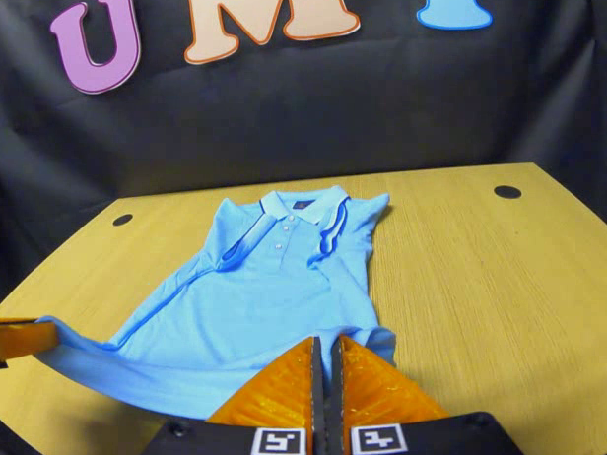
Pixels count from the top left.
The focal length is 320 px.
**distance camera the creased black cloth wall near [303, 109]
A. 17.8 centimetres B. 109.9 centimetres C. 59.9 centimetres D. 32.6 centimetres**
C

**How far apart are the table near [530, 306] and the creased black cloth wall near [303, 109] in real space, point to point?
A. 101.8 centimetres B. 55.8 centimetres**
B

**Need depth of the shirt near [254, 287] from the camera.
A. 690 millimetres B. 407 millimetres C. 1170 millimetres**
B

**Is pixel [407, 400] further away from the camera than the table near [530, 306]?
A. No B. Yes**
A

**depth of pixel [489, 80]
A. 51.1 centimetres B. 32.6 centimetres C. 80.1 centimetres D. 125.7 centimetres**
A

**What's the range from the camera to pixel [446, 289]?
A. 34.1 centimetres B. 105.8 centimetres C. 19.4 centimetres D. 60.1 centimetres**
A

